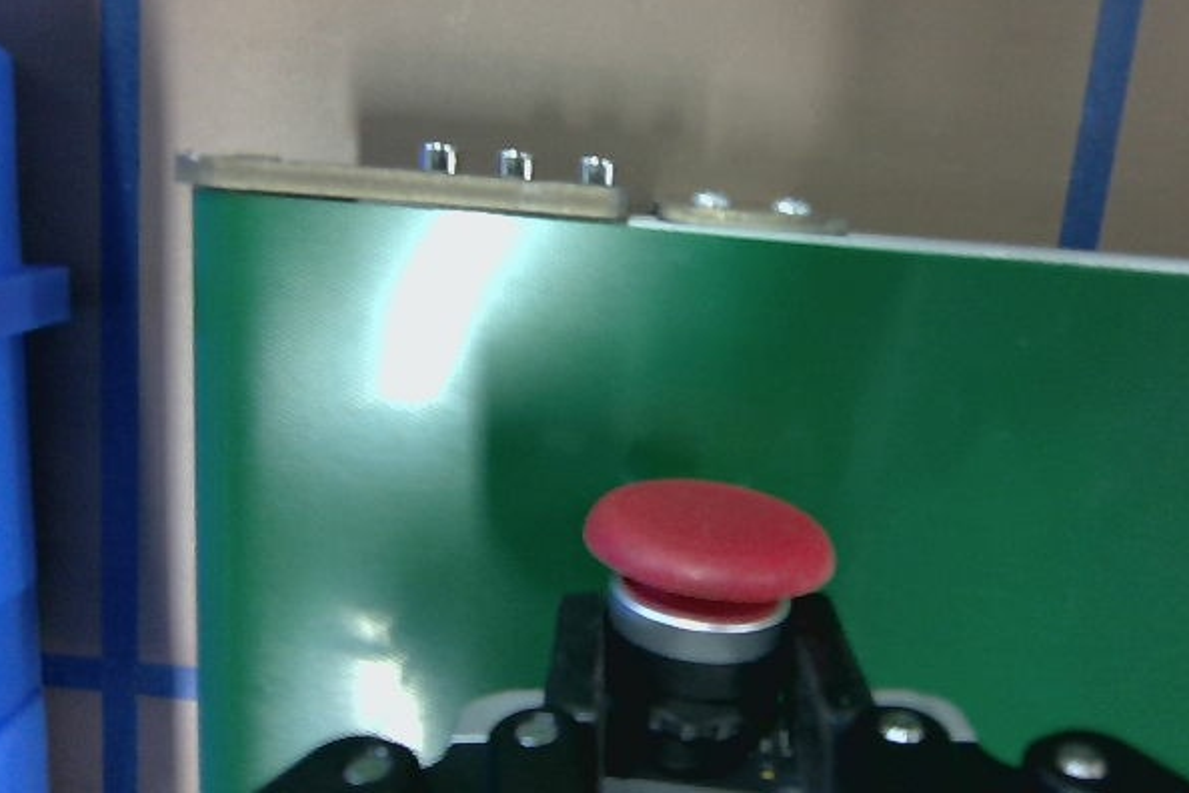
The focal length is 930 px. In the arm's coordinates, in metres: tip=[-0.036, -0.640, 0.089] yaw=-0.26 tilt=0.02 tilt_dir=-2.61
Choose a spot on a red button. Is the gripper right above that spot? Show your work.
Red button: at (707, 545)
Where the gripper would land: (707, 648)
Gap right in the picture ≈ -0.001 m
Gap up in the picture ≈ 0.022 m
Picture right, in the arm's axes = (cos(yaw), sin(yaw)) = (cos(-0.26), sin(-0.26)) = (0.966, -0.257)
Picture up, in the arm's axes = (-sin(yaw), cos(yaw)) = (0.257, 0.966)
Move = gap right × picture right + gap up × picture up = -0.001 × (0.966, -0.257) + 0.022 × (0.257, 0.966) = (0.005, 0.022) m
Target = tip + move = (-0.036, -0.640) + (0.005, 0.022) = (-0.031, -0.618) m
Distance to move = √(0.005² + 0.022²) = 0.023 m
Lined up (within 0.02 m)? 0.023 ≥ 0.02, so no
